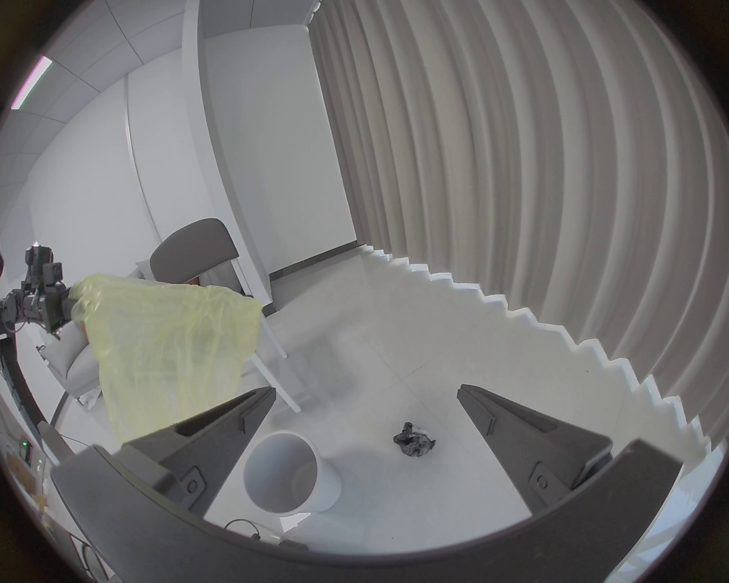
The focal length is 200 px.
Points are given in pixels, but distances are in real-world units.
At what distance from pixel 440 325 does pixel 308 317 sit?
888 millimetres

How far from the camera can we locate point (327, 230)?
217.0 cm

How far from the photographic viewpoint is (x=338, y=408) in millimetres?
729

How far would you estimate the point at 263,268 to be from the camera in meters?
1.902

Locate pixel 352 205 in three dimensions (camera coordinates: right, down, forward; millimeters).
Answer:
(-139, -995, 2148)

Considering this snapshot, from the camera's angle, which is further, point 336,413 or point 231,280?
point 231,280

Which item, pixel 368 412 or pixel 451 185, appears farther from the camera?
pixel 451 185

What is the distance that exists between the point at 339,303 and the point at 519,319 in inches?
46.19

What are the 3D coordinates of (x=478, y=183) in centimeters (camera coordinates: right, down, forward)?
(58.2, -55.7, 83.6)

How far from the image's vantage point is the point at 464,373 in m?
0.735

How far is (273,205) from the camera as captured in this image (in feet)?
5.927

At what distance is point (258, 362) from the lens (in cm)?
57.6

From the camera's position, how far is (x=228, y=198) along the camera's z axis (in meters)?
1.108

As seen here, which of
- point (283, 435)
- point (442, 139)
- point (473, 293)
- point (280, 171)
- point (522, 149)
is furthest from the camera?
point (280, 171)

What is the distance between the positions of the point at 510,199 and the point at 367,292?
3.607 feet

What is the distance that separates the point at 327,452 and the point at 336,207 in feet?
7.223

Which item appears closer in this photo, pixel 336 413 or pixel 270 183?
pixel 336 413

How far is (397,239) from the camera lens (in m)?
1.675

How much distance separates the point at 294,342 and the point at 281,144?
1908 millimetres

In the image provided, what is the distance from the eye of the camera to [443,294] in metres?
1.263

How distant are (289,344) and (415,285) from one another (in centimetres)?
97.7

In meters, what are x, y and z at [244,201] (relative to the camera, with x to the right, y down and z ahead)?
(-1.190, -0.897, 1.654)

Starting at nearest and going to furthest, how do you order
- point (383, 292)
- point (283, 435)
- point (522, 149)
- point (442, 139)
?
point (283, 435) < point (522, 149) < point (442, 139) < point (383, 292)
